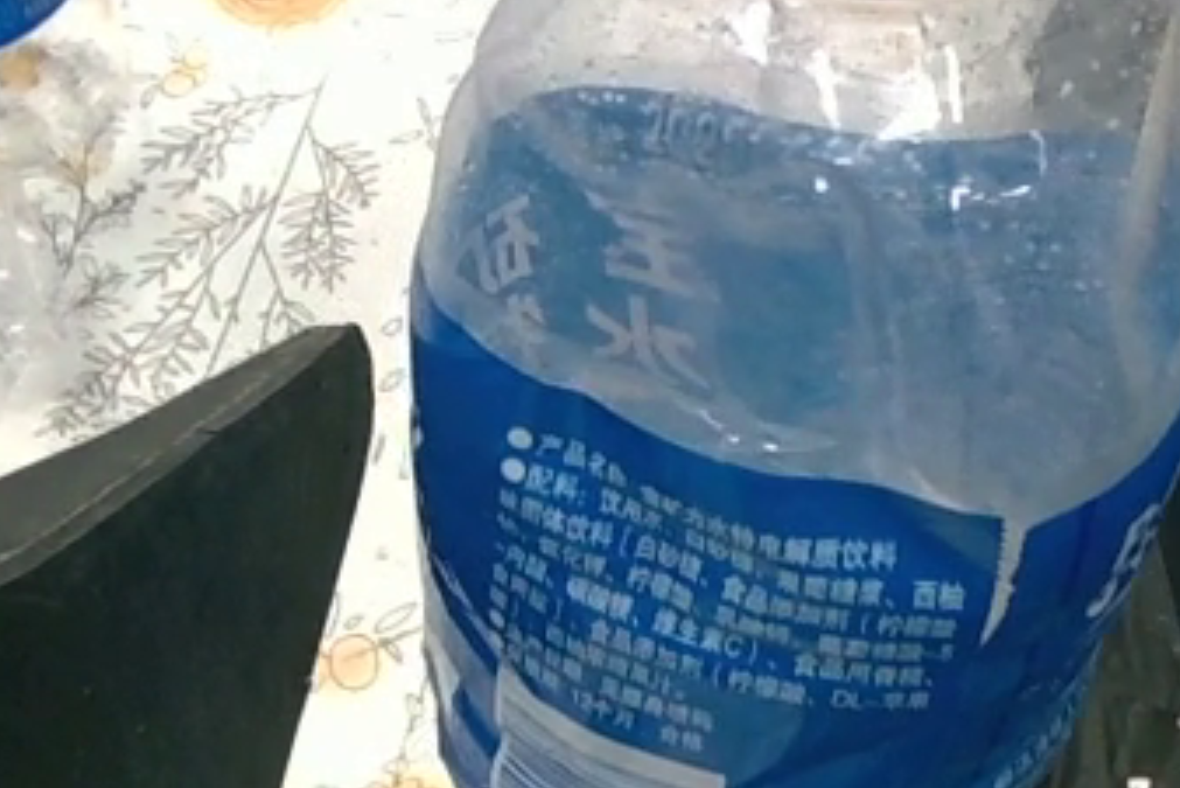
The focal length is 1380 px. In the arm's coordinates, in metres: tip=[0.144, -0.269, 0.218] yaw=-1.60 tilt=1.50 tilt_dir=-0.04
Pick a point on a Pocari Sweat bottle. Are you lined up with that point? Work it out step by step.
Pocari Sweat bottle: at (814, 274)
Going straight down, the gripper lands at: (754, 364)
Gap right in the picture ≈ -0.004 m
Gap up in the picture ≈ -0.027 m (as if seen from straight overhead; perspective puts the point's pixel above the landing spot)
Picture right, in the arm's axes = (cos(yaw), sin(yaw)) = (cos(-1.60), sin(-1.60)) = (-0.029, -1.000)
Picture up, in the arm's axes = (-sin(yaw), cos(yaw)) = (1.000, -0.029)
Move = gap right * picture right + gap up * picture up = -0.004 * (-0.029, -1.000) + (-0.027) * (1.000, -0.029) = (-0.027, 0.005) m
New position = tip + move = (0.144, -0.269) + (-0.027, 0.005) = (0.117, -0.264) m
Length of the move = sqrt((-0.027)^2 + 0.005^2) = 0.027 m
Lined up (within 0.02 m)? 0.027 >= 0.02, so no
